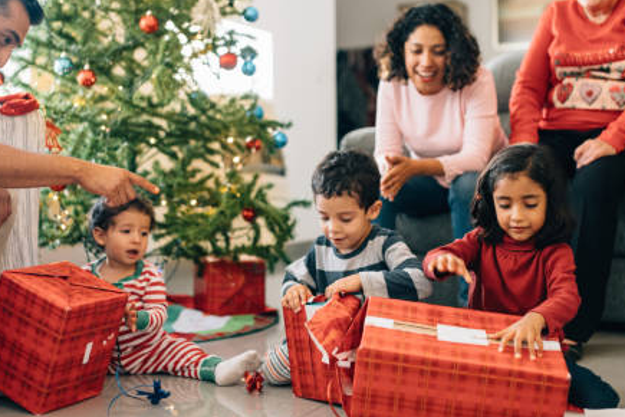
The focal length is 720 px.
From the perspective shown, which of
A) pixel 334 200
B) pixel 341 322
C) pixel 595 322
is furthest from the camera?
pixel 595 322

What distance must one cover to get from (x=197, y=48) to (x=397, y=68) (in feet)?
2.57

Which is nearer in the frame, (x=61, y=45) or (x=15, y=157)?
(x=15, y=157)

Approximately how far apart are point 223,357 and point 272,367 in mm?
334

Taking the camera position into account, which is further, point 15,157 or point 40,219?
point 40,219

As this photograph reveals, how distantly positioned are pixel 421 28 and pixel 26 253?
4.27ft

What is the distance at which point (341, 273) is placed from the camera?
1.68 meters

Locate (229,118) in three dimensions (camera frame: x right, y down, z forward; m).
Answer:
(-0.30, -0.33, 2.61)

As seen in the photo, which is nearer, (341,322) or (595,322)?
(341,322)

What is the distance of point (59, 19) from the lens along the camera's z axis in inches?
94.8

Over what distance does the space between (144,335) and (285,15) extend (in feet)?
10.8

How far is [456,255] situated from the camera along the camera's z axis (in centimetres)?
160

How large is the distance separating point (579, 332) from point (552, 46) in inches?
38.1

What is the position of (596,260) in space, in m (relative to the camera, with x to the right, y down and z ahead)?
(0.80, 0.15, 2.01)

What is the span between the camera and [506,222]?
157 centimetres

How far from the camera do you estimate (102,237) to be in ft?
6.22

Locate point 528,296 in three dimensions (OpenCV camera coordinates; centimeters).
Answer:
(48, 20, 159)

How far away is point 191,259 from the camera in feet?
8.80

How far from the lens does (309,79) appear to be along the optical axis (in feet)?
16.0

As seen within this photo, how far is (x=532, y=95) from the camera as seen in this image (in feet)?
7.80

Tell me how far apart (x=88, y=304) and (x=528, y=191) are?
0.96 meters

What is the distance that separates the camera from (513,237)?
1.59 meters

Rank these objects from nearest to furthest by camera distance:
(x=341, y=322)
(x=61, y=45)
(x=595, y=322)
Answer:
(x=341, y=322) → (x=595, y=322) → (x=61, y=45)
